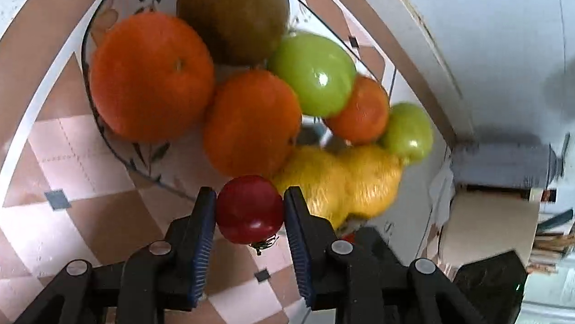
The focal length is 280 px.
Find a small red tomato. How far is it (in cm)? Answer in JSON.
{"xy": [249, 209], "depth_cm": 11.4}
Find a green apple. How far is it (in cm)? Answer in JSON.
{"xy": [314, 73], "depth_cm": 16.7}
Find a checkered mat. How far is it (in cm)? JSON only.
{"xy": [72, 222], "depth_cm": 14.2}
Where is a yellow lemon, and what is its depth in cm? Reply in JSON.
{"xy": [342, 181], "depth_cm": 15.8}
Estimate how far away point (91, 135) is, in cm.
15.1
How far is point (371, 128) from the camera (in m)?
0.197
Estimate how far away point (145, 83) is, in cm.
11.1
